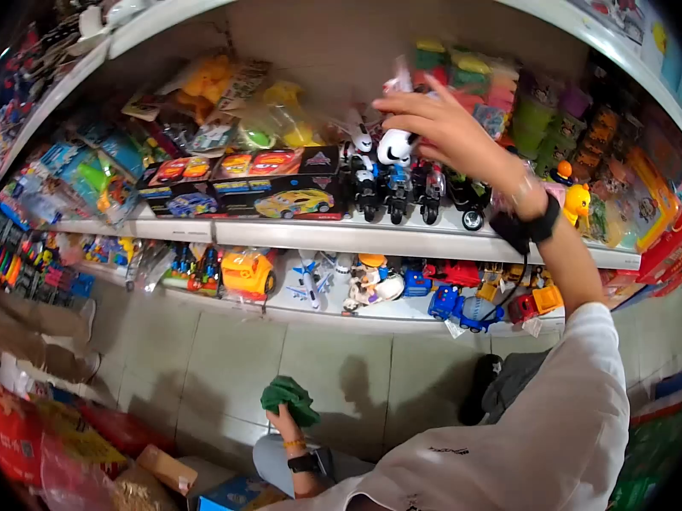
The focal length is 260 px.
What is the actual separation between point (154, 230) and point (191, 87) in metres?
0.351

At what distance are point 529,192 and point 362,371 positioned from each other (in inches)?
31.58

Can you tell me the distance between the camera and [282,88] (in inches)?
17.36

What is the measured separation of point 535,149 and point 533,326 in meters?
0.572

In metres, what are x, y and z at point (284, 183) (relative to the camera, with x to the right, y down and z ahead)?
(-0.091, -0.115, 0.403)

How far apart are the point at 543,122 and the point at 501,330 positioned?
81.1 cm

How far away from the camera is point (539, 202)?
0.223m

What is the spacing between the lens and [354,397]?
2.660 feet

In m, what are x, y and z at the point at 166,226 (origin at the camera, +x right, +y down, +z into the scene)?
(-0.411, -0.067, 0.513)

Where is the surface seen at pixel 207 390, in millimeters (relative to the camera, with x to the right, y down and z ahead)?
(-517, 533, 823)

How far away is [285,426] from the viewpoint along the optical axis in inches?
17.78

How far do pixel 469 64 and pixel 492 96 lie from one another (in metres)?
0.074

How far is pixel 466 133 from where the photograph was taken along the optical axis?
8.97 inches

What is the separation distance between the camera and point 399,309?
774mm

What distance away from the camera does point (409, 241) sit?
1.515ft

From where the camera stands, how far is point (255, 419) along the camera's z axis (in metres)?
0.792

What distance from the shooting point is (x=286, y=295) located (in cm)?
82.0
